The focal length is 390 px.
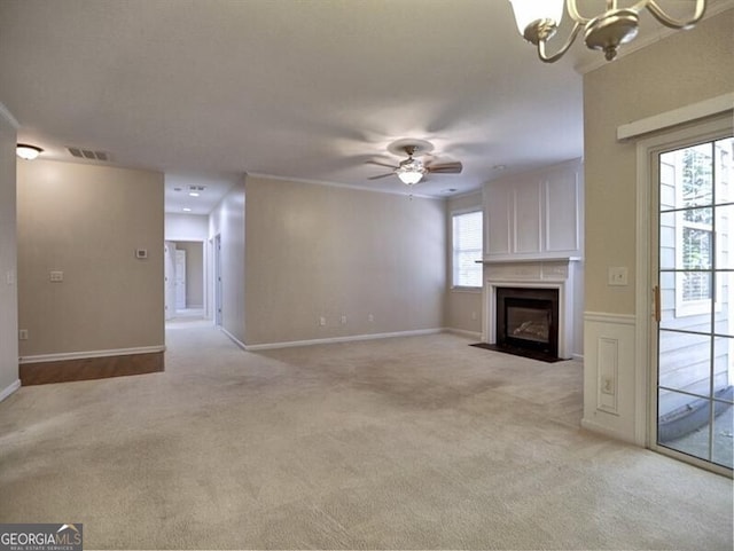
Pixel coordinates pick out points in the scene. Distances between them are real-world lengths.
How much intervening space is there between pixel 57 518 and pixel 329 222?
5.19m

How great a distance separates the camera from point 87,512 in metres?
1.88

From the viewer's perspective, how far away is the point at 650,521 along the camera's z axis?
180 cm

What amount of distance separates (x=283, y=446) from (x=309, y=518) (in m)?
0.82

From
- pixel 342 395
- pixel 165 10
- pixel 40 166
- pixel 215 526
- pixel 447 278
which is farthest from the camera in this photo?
pixel 447 278

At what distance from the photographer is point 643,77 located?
254 centimetres

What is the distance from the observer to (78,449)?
256 cm

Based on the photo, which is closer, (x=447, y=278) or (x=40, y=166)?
(x=40, y=166)

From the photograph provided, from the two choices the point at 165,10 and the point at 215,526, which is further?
the point at 165,10

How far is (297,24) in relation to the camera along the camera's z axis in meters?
2.33

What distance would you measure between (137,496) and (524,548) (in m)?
1.90

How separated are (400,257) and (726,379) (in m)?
5.31

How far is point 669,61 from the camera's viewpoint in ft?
7.92

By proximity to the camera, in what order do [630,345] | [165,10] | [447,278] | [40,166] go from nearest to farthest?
[165,10] < [630,345] < [40,166] < [447,278]

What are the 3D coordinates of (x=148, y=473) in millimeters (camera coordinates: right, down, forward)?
(-1267, 1151, 2254)

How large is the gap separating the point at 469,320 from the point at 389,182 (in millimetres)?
2947

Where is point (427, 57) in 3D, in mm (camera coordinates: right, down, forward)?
(420, -1522, 2713)

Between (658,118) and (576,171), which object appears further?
(576,171)

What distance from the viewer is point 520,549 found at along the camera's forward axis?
1.62 m

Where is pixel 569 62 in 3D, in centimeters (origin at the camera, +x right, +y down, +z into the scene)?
(145, -153, 279)

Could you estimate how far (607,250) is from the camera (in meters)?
2.75

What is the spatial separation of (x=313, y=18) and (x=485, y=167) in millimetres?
3891

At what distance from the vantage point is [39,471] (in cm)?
227
